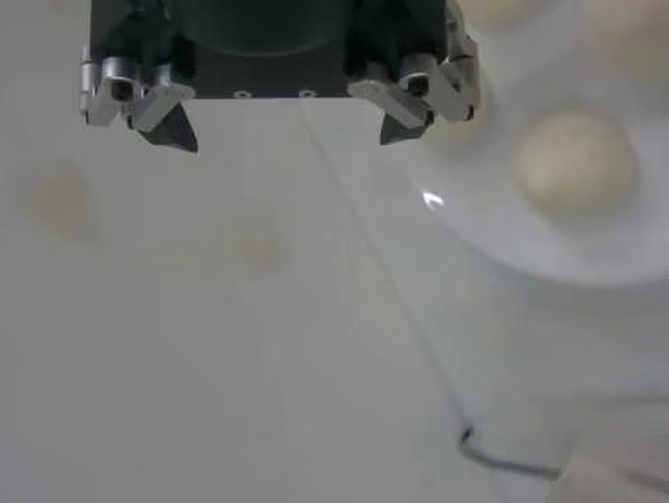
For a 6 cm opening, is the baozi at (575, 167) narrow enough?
No
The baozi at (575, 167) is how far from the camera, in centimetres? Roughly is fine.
34
